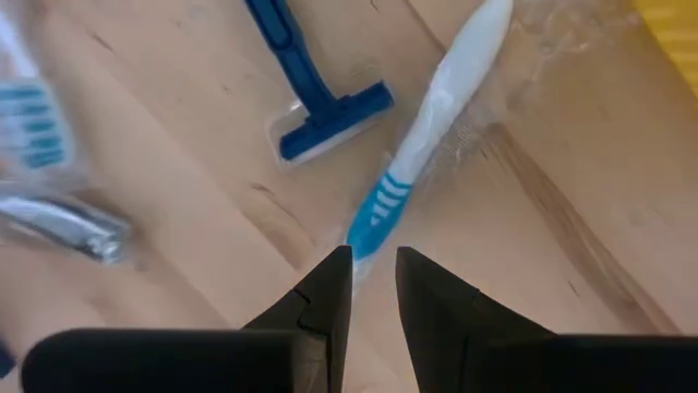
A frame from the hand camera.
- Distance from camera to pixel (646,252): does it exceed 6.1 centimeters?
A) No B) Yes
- B
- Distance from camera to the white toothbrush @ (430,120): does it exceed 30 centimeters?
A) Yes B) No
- B
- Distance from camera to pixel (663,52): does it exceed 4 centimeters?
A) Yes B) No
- A
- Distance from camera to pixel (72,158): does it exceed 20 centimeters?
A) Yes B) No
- B
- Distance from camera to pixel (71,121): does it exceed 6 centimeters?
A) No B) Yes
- B
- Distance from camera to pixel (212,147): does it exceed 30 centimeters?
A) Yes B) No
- B
